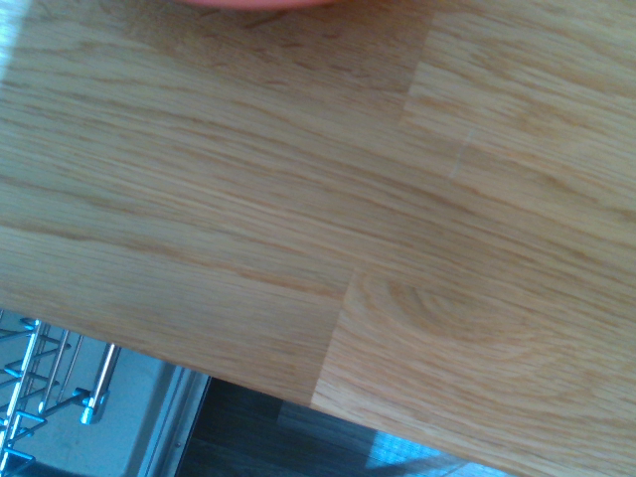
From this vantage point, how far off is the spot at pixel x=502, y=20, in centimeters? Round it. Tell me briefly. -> Seen from the camera, the spot at pixel x=502, y=20 lies at a depth of 24 centimeters.
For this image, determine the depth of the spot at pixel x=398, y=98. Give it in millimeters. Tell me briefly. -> The camera sees the spot at pixel x=398, y=98 at a depth of 239 millimeters.
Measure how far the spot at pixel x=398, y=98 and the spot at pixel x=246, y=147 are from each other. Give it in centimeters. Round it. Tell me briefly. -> From the spot at pixel x=398, y=98 to the spot at pixel x=246, y=147 it is 6 centimeters.
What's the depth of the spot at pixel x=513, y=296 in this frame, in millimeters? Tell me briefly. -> The spot at pixel x=513, y=296 has a depth from the camera of 243 millimeters.
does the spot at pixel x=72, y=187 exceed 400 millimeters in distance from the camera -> No
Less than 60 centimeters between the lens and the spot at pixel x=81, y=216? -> Yes
